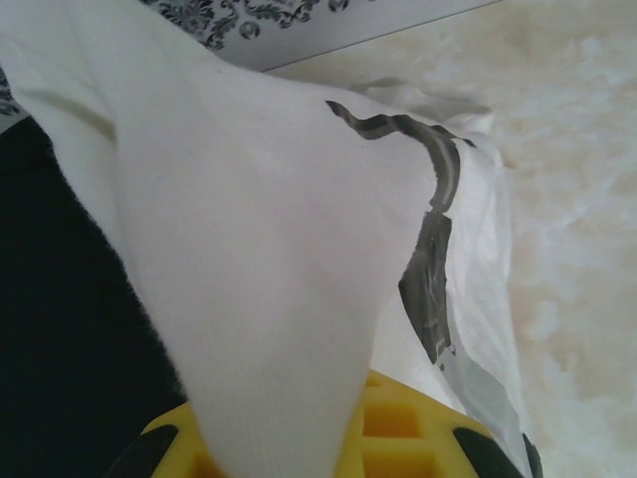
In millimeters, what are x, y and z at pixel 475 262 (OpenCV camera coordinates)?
(92, 11, 220)

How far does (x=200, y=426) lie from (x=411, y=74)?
0.273m

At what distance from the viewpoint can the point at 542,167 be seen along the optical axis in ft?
0.822

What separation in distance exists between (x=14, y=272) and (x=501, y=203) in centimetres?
27.6

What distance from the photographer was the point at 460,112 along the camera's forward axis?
10.39 inches

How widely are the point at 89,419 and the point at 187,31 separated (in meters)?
0.229

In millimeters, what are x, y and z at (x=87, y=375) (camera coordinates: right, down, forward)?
(-117, 69, 201)

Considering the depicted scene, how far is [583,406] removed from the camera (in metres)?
0.224

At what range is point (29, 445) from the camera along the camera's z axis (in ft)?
0.654

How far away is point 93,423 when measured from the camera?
198mm

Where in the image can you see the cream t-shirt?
(250, 250)

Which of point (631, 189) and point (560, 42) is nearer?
point (631, 189)

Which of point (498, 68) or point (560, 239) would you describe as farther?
point (498, 68)

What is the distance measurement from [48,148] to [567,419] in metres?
0.327

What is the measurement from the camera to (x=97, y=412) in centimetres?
19.9

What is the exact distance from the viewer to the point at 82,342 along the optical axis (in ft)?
0.661

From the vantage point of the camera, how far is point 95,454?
0.195 meters

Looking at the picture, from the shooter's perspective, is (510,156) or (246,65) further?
(246,65)
